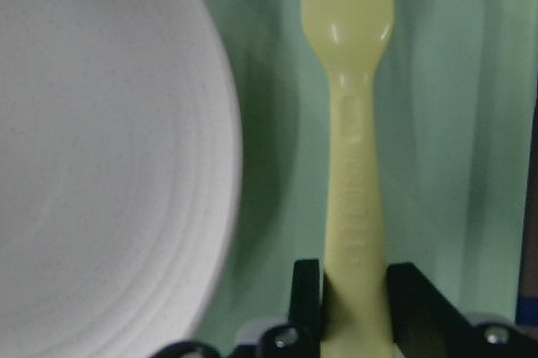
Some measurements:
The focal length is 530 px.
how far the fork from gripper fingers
0.091 m.

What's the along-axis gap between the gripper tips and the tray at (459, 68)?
0.025 m.

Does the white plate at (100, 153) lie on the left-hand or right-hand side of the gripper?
Left.

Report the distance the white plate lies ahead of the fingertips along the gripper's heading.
0.019 m.

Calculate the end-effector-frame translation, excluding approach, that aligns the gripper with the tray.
0.035 m to the right; 0.068 m up.

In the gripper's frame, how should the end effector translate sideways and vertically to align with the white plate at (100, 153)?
0.086 m to the left; 0.040 m up.

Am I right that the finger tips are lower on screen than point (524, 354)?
No.

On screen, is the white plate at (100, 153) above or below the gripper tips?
Above.

